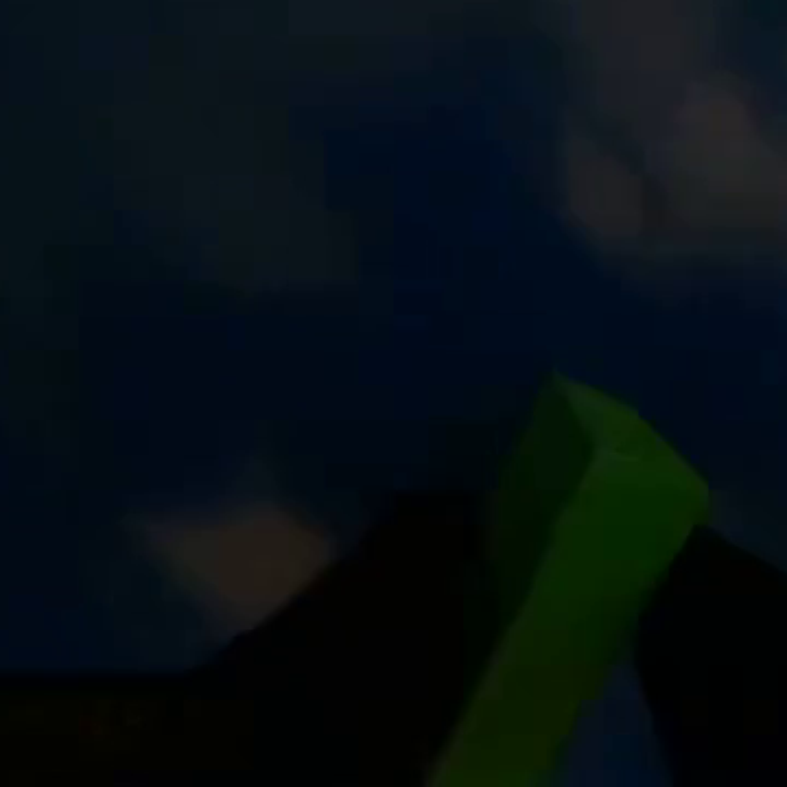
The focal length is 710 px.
gap fingertips the block at pixel (562, 571) ... 2.6cm.
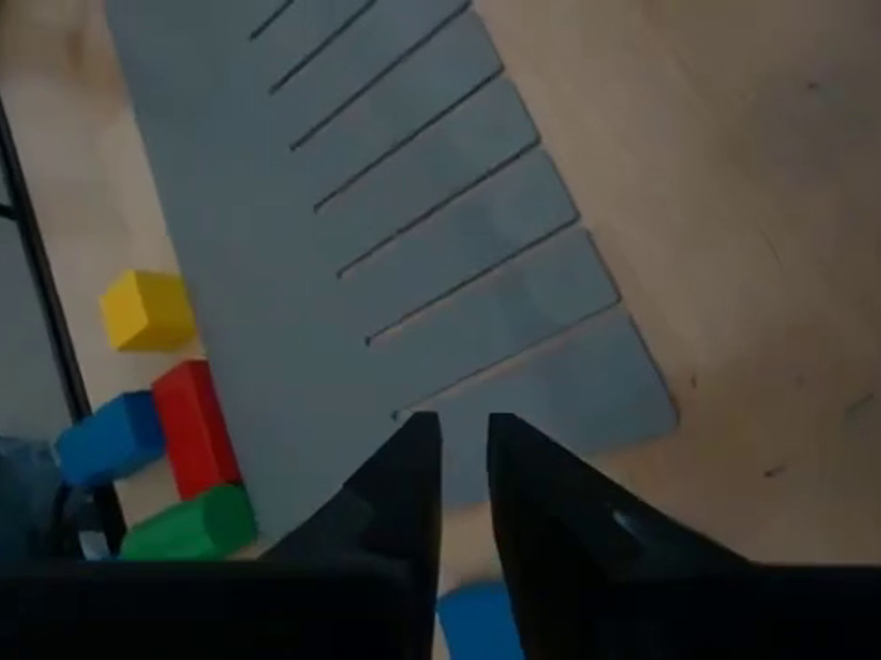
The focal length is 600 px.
gap fingertips the blue block at pixel (478, 624) ... 13.0cm.
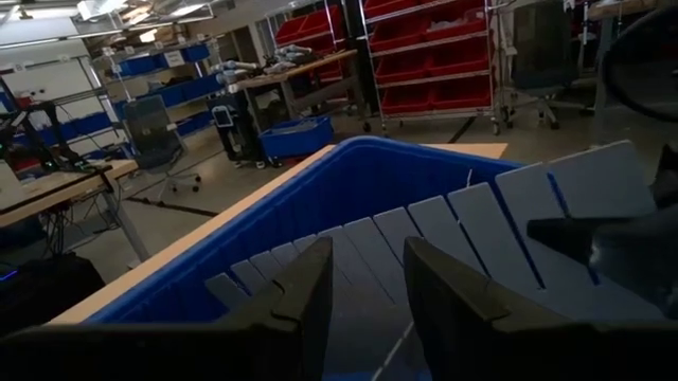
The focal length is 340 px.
gap fingertips the slotted sheet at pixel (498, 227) ... 16.3cm.
